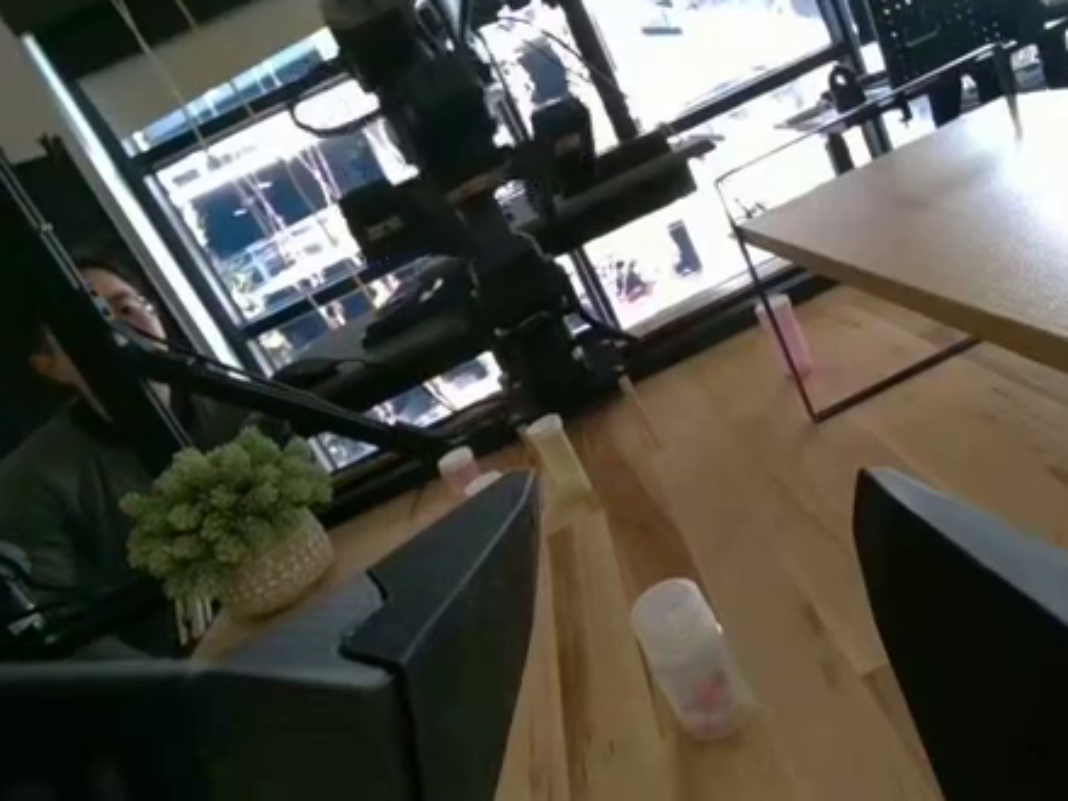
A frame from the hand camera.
To grasp the bottle, the gripper must open about 0.033 metres.
Checking the bottle against the person, the farther from the camera turns out to be the person.
In real life, the bottle is about 0.068 metres long.
The direct distance between the bottle located at [688, 651] and the person located at [57, 491] works out to 1.177 metres.
